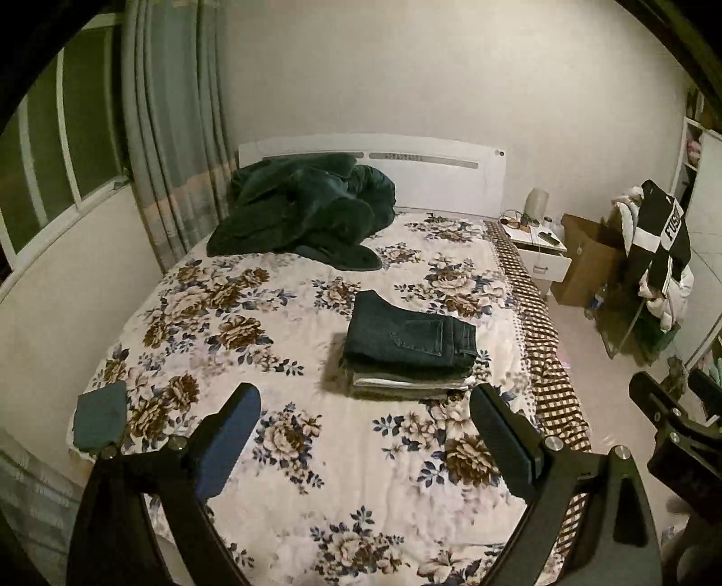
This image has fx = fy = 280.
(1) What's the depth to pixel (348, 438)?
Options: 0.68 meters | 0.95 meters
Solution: 0.68 meters
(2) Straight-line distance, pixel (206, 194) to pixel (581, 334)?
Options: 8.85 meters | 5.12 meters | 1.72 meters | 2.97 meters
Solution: 2.97 meters
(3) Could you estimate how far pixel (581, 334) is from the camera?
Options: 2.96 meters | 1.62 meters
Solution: 1.62 meters
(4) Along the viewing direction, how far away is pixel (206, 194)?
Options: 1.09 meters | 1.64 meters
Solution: 1.64 meters
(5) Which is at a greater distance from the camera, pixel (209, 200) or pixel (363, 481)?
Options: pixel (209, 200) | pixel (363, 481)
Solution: pixel (209, 200)
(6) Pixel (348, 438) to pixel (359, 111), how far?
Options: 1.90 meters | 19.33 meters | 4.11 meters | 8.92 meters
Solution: 1.90 meters
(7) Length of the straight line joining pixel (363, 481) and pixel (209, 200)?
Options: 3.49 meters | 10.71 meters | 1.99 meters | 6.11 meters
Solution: 1.99 meters
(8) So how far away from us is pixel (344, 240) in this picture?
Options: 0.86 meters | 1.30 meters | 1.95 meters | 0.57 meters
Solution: 1.30 meters
